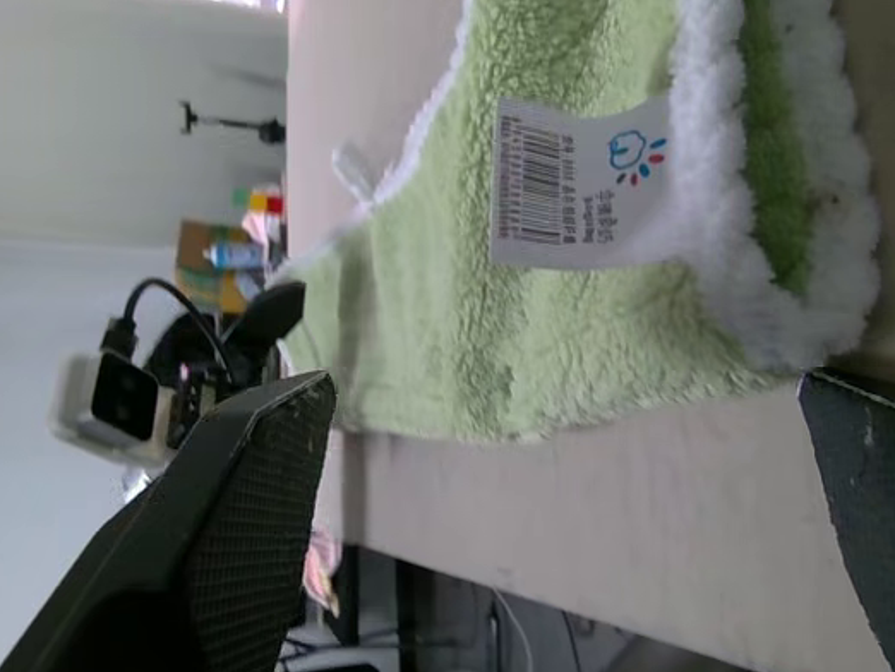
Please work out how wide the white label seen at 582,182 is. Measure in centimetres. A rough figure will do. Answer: I'd say 3 cm.
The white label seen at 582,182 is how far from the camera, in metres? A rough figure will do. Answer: It's roughly 0.11 m from the lens.
